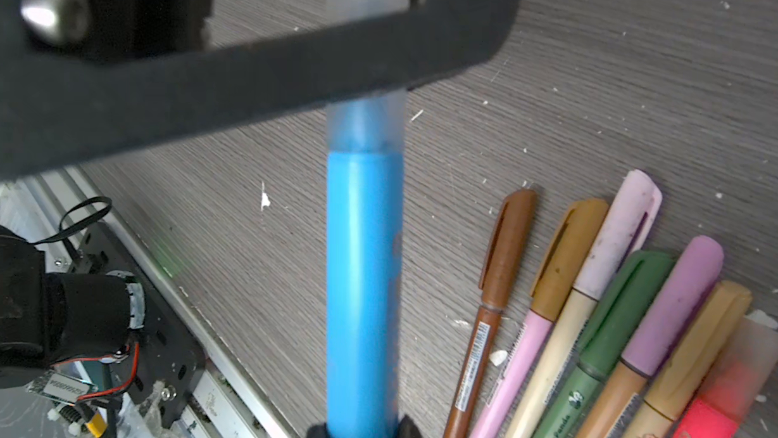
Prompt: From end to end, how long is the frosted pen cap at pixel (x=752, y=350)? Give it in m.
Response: About 0.036 m.

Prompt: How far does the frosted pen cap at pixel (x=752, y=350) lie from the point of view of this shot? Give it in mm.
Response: About 162 mm.

